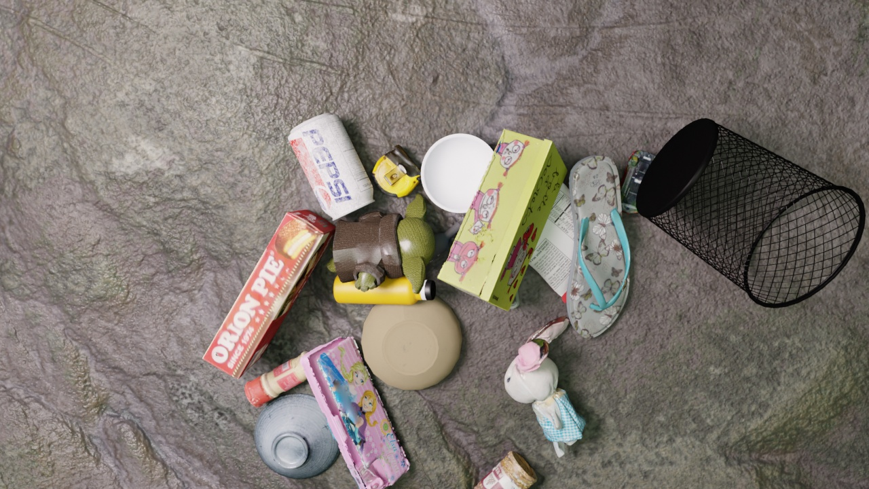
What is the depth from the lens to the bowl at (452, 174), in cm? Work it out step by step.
Opposite edges: (472, 135), (437, 207)
Real size across the view ≈ 11.4 cm
Apparent size = sqrt((472 - 437)^2 + (207 - 135)^2) = 80 px
Focal length ≈ 620 px
Distance = focal length * real size / apparent size = 620 * 11.4 / 80 = 88.3 cm
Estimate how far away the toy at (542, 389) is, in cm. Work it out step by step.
Opposite edges: (541, 327), (562, 456)
Real size across the view ≈ 19.2 cm
Apparent size = sqrt((562 - 541)^2 + (456 - 327)^2) = 131 px
Distance = focal length * real size / apparent size = 620 * 19.2 / 131 = 90.9 cm
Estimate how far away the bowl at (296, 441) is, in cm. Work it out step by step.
Opposite edges: (254, 440), (336, 440)
Real size across the view ≈ 12.2 cm
Apparent size = 336 - 254 = 82 px
Distance = focal length * real size / apparent size = 620 * 12.2 / 82 = 92.2 cm
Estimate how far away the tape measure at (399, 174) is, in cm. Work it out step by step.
Opposite edges: (380, 156), (410, 192)
Real size across the view ≈ 6.7 cm
Apparent size = sqrt((410 - 380)^2 + (192 - 156)^2) = 47 px
Distance = focal length * real size / apparent size = 620 * 6.7 / 47 = 88.4 cm
